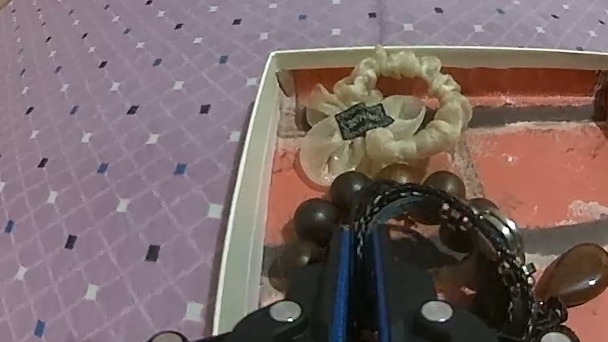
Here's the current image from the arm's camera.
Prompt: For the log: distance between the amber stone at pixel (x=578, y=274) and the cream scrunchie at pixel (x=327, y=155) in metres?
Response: 0.124m

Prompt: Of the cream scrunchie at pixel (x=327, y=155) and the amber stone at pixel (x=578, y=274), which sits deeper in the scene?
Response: the cream scrunchie

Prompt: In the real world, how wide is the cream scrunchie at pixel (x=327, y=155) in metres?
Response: 0.080m

